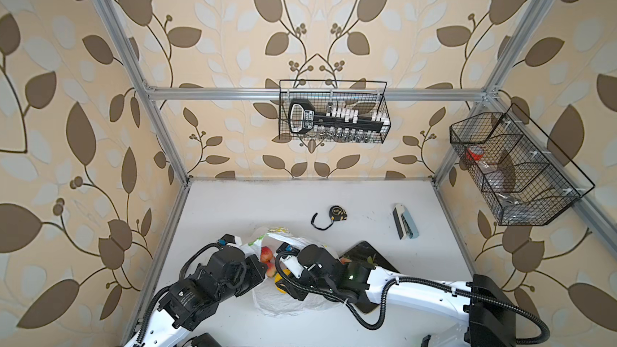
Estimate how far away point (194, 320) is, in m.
0.48
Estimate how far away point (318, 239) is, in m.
1.03
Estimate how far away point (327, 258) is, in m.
0.58
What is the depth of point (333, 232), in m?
1.07
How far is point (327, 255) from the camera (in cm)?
58.9
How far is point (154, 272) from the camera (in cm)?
100.3
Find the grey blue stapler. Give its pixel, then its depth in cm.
(403, 220), 104.2 cm
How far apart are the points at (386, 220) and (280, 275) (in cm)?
67.4
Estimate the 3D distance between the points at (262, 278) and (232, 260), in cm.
12.2
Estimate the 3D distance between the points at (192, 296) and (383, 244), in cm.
73.4
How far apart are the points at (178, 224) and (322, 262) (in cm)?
74.5
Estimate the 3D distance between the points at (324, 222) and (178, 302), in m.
0.70
